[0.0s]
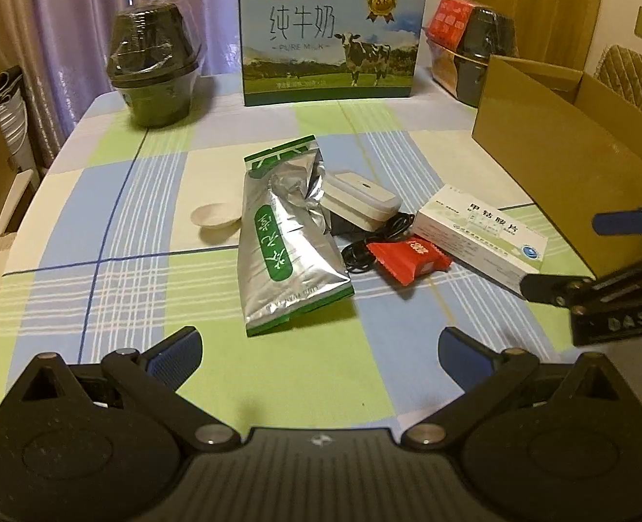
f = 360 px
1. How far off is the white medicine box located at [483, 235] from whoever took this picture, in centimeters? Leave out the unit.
28.8
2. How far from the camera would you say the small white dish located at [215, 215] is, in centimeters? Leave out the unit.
31.9
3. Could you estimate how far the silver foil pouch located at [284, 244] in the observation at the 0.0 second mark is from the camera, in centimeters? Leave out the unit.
26.6
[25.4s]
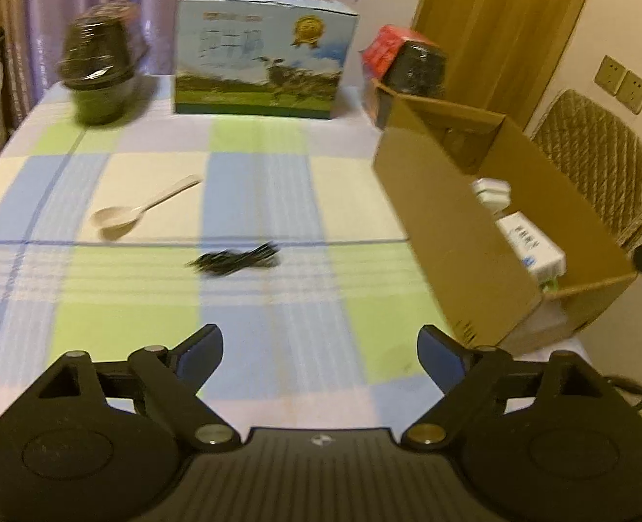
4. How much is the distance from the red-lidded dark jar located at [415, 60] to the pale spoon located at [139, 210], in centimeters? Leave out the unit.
47.0
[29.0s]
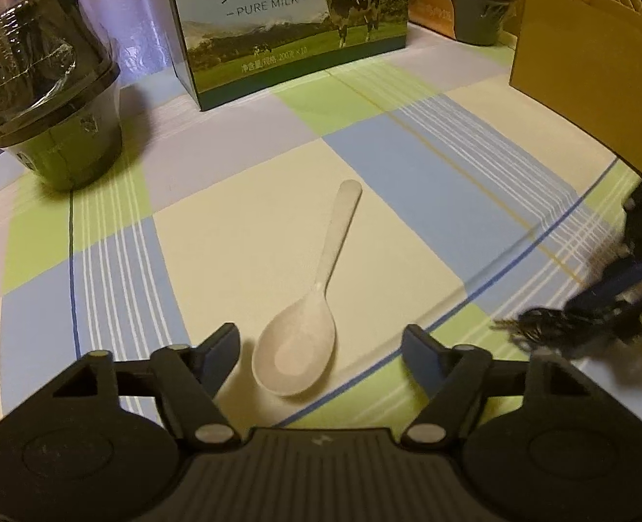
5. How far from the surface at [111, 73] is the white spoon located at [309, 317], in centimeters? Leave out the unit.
24.4
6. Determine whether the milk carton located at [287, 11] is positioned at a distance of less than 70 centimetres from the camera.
yes
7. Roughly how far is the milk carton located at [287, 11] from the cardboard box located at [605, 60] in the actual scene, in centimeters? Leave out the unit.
30.8
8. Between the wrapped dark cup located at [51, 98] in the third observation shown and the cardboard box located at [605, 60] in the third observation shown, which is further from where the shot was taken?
cardboard box
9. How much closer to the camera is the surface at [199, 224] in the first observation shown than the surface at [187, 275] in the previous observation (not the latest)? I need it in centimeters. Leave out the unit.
4.9
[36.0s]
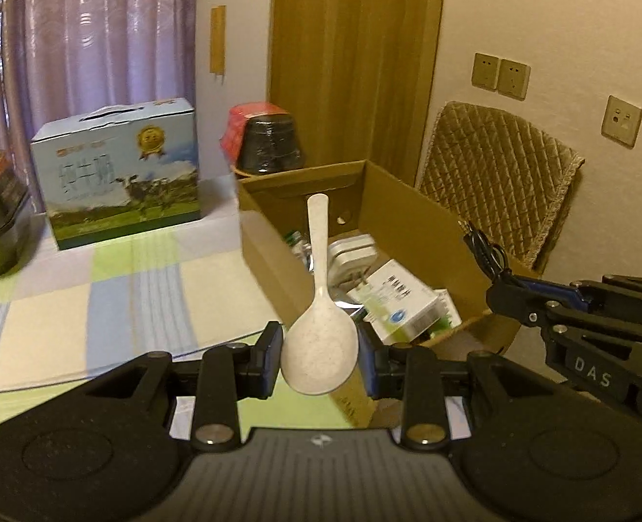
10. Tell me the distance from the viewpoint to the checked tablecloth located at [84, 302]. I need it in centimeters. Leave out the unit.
42.7
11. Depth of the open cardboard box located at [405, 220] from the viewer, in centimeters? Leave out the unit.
50.9
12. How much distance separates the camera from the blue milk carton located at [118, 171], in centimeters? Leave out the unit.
49.4
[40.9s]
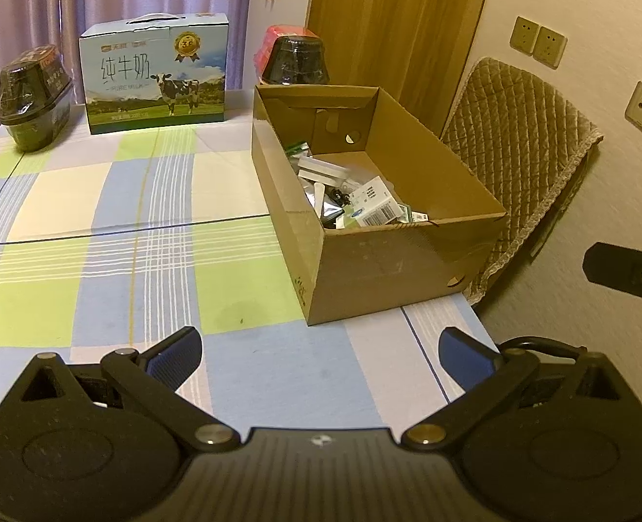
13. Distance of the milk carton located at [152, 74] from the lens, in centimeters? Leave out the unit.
52.7
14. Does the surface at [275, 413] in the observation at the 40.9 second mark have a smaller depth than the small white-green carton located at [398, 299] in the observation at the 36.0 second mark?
yes
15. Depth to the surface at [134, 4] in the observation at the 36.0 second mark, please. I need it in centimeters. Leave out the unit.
98.7
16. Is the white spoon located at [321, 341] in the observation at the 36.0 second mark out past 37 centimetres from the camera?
no
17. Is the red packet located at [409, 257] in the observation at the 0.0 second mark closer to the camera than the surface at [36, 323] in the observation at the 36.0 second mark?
yes
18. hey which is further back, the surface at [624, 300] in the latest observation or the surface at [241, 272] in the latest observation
surface at [624, 300] in the latest observation
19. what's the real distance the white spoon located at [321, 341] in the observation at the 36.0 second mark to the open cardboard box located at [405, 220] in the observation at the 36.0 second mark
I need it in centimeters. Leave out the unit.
38.1
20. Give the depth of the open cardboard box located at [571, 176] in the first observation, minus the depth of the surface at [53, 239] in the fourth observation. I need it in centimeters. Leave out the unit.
-22.8
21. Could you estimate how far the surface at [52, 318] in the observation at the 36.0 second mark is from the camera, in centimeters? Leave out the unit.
39.2
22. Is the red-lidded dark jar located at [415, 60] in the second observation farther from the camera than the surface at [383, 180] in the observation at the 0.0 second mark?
yes
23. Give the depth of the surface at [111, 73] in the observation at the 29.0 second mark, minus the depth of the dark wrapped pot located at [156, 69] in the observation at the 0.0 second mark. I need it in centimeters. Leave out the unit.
-14.5
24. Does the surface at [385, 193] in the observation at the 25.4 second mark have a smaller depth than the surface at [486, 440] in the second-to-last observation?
no
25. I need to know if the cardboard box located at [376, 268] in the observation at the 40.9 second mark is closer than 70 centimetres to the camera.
yes
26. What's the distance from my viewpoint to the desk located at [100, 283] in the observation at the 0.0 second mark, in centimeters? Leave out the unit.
27.3
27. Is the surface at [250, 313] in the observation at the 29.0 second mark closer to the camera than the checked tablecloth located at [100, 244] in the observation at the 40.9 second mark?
yes
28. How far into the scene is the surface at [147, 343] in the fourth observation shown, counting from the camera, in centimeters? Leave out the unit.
39.2
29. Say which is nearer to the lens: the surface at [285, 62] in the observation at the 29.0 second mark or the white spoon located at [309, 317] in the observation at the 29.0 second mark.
white spoon located at [309, 317] in the observation at the 29.0 second mark
